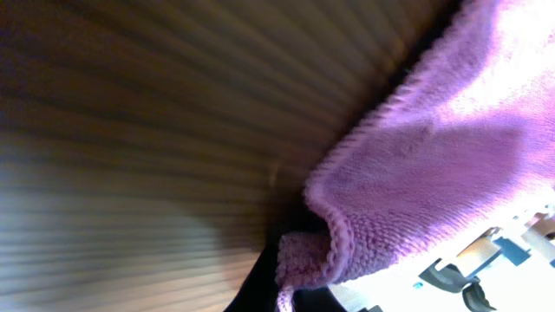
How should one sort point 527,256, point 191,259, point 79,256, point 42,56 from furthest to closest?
1. point 527,256
2. point 191,259
3. point 79,256
4. point 42,56

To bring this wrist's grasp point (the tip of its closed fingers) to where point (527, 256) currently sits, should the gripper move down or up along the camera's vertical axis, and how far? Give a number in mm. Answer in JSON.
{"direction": "down", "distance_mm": 459}

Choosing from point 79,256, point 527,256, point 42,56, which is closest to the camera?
point 42,56

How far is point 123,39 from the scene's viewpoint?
3.4 cm

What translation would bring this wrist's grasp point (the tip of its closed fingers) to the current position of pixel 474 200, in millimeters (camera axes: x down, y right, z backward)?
(-18, 71, -5)

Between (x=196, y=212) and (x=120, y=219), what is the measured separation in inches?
0.62

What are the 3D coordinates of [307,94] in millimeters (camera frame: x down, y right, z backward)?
(-12, 6, -57)

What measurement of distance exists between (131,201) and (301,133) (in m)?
0.037

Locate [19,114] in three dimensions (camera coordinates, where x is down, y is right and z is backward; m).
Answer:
(-0.005, -0.031, -0.034)

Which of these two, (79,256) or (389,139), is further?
(389,139)

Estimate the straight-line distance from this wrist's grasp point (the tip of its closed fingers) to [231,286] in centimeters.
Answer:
2.3

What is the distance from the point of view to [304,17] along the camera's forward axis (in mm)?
45

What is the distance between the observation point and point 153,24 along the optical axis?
3.5cm

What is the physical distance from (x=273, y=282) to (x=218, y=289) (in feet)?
0.138

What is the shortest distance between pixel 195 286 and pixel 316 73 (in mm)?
74

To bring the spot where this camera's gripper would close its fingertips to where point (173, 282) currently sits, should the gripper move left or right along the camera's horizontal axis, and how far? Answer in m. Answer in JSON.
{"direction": "left", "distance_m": 0.029}

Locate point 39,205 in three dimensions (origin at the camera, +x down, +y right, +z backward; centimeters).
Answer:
(0.7, -3.6, -4.2)

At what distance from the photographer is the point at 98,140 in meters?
0.040

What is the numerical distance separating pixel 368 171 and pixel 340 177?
11 mm

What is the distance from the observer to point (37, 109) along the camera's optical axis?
0.034 metres

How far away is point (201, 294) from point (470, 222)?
9.4 cm

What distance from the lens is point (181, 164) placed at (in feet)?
0.169

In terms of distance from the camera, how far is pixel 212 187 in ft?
0.199

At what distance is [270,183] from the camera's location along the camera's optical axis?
0.071 m

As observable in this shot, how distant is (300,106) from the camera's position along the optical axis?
2.28 inches

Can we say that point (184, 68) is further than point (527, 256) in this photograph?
No

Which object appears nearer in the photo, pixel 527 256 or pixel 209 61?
pixel 209 61
